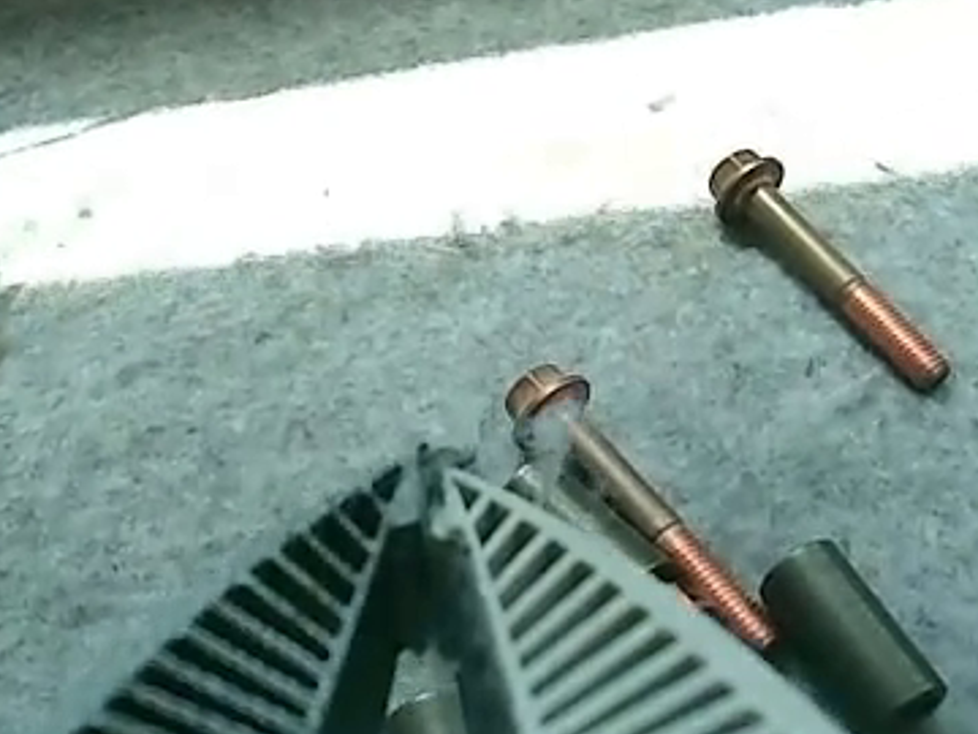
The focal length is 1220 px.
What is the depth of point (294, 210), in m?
0.32
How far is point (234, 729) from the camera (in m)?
0.09
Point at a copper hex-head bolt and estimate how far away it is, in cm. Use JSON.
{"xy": [748, 180], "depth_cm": 30.0}
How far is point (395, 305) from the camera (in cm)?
29.8
